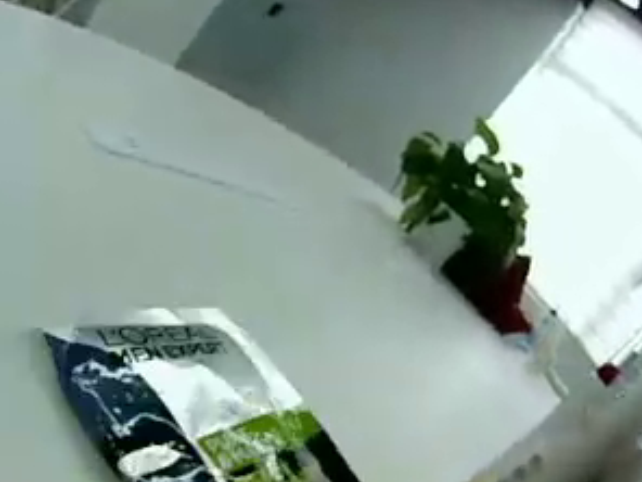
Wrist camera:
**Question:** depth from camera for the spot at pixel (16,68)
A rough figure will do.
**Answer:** 13 inches.

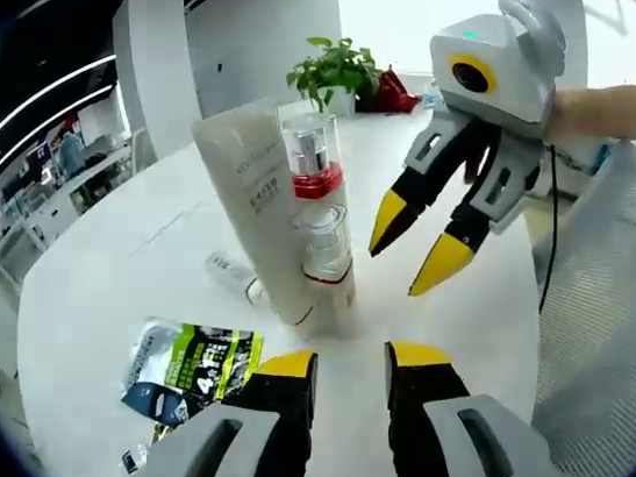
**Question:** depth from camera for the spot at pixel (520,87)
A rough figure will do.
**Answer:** 3 inches.

